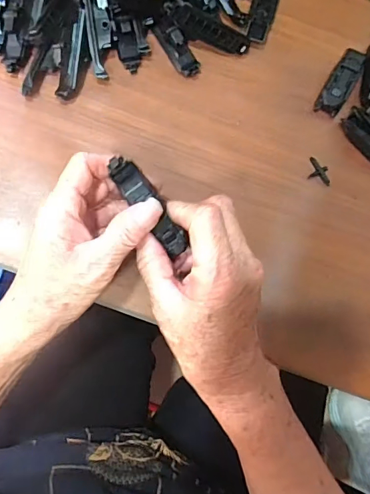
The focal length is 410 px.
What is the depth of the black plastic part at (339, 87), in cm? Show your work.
Endpoints: (359, 51), (324, 113)
True size ≈ 6.3 cm
Size in the image = √((359 − 324)² + (113 − 51)²) = 71 px
Depth = focal length × true size / size in the image = 410 × 6.3 / 71 = 36.4 cm
